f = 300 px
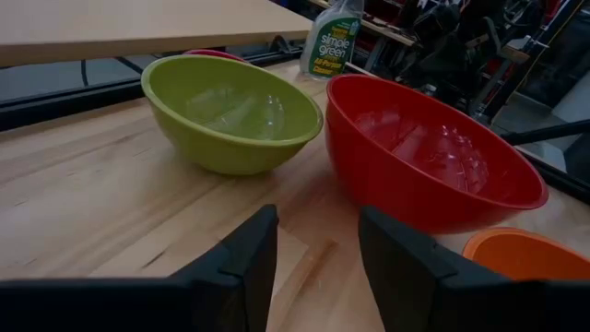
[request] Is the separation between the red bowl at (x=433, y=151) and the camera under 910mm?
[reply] yes
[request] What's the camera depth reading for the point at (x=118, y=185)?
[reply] 269mm
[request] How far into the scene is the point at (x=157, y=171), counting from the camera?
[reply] 297mm
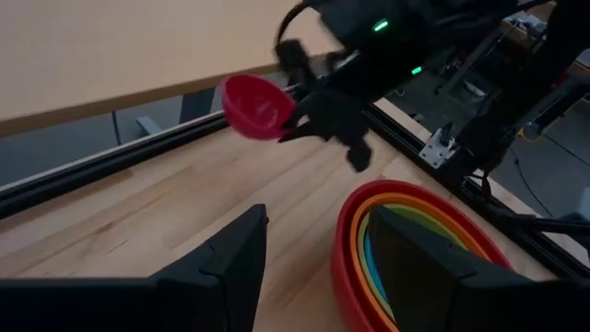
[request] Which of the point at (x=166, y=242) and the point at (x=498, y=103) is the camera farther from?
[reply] the point at (x=498, y=103)
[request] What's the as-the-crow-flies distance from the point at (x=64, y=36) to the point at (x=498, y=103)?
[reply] 727mm
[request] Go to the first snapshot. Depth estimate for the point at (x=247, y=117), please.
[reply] 378mm
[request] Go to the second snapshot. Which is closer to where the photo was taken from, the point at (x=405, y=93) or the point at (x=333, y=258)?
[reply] the point at (x=333, y=258)
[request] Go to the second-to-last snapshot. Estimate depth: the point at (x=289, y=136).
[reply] 344mm
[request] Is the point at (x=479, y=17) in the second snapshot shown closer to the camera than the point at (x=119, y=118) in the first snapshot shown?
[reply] yes
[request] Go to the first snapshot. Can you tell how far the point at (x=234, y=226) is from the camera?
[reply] 275mm
